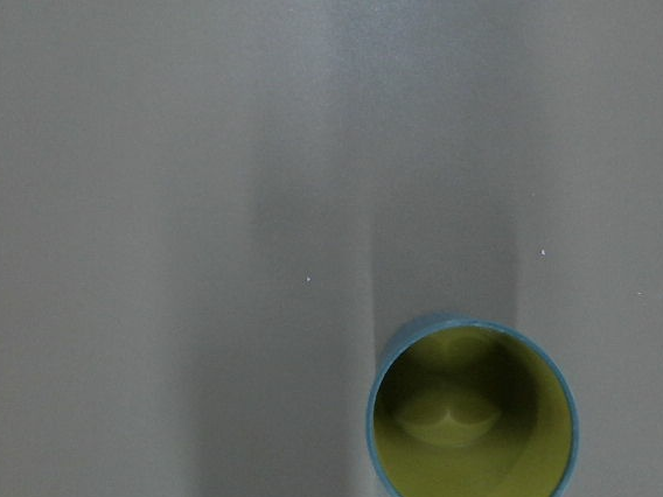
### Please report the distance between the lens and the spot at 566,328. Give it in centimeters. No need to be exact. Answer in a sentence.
Looking through the camera, the spot at 566,328 is about 30 cm away.

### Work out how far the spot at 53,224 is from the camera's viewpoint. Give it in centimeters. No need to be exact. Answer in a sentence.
The spot at 53,224 is at a depth of 33 cm.

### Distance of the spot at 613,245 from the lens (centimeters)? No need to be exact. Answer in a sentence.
Along the camera's viewing axis, the spot at 613,245 is 30 cm out.

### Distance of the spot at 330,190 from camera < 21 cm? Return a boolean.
False

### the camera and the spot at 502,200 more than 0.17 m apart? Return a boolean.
True

